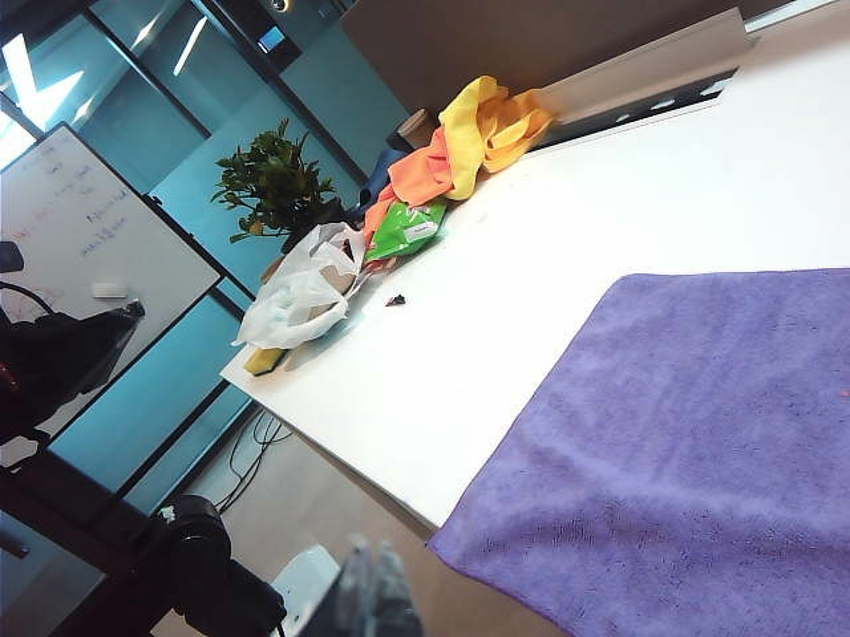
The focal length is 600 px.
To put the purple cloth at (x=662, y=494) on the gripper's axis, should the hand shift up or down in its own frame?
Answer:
It's down in the gripper's frame.
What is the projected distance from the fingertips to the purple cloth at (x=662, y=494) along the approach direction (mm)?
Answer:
194 mm forward.
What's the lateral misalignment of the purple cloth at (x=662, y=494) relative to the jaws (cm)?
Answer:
Around 14 cm right.
